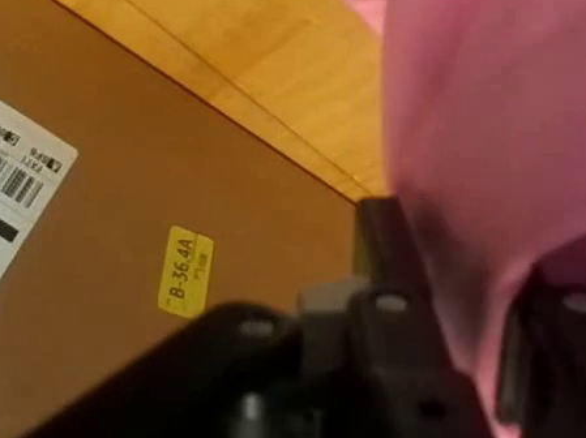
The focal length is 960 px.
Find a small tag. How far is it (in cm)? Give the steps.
Location: (189, 254)
Endpoints: (178, 316), (193, 233)
Size in the image = sqrt((193 - 178)**2 + (316 - 233)**2) = 84 px
Physical size ~ 4.6 cm
Depth = focal length * physical size / size in the image = 960 * 4.6 / 84 = 52.6 cm
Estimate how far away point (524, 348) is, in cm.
13.1
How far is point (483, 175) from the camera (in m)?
0.15
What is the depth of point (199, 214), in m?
0.52
